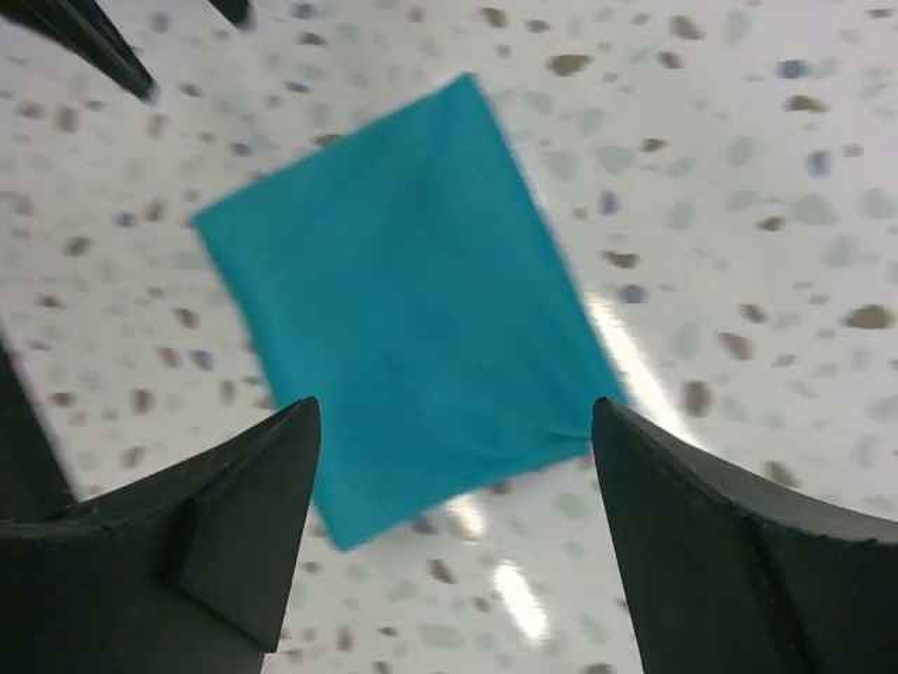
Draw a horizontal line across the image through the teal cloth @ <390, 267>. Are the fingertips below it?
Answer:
Yes.
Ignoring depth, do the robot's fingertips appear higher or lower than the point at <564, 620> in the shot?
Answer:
Higher.
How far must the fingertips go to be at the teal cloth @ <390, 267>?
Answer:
21.3 centimeters.
